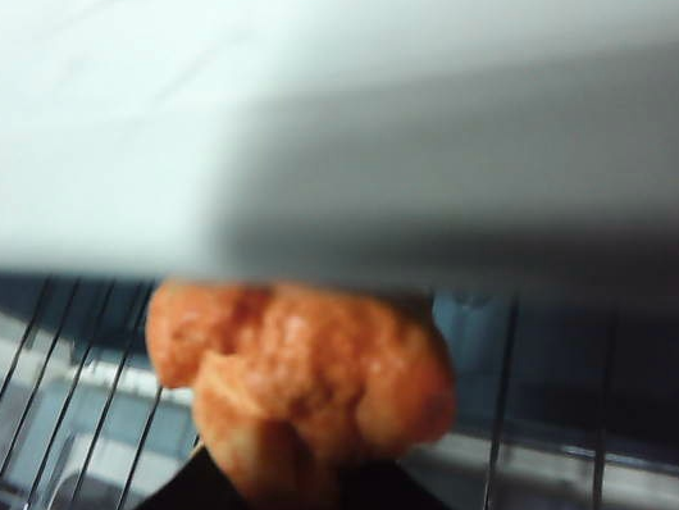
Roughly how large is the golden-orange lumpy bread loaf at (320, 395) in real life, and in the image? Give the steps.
Real size: about 3.9 cm
Edges: (195, 393), (453, 399)
Size in pixels = sqrt((453 - 195)^2 + (399 - 393)^2) = 258 px
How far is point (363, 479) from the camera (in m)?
0.086
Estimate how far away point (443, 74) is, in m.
0.074
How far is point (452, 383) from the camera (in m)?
0.088
